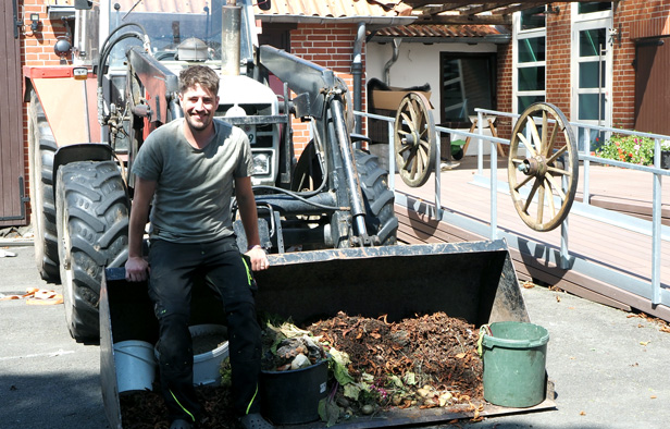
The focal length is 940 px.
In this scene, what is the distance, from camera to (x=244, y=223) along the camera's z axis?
15.0 ft

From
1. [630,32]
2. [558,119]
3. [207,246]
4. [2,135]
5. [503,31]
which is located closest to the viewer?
[207,246]

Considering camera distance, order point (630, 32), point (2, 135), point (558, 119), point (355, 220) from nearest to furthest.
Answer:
point (355, 220) < point (558, 119) < point (2, 135) < point (630, 32)

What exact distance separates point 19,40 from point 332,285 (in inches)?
268

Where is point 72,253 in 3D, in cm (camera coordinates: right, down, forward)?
(-149, 22, 533)

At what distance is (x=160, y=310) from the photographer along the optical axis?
13.8 feet

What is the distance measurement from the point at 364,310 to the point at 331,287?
0.24m

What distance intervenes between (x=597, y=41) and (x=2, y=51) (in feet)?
28.9

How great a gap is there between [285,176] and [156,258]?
1.92 metres

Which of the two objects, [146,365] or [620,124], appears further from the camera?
[620,124]

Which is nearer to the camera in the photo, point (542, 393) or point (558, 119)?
point (542, 393)

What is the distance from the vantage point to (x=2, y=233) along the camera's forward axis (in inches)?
415

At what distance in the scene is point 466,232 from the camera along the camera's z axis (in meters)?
8.39

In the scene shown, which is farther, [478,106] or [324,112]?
[478,106]

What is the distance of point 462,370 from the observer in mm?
4795

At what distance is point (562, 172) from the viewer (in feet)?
21.0

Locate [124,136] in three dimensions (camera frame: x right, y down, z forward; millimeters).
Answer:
(-1506, -556, 6711)

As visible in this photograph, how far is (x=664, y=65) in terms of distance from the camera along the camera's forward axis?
513 inches

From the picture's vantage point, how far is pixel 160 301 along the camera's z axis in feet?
13.9

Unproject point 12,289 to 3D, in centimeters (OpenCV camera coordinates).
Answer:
(-259, 60, 752)

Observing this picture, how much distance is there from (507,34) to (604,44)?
2.47 m

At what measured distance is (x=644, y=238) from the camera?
25.7 ft

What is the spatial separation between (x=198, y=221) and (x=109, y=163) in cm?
187
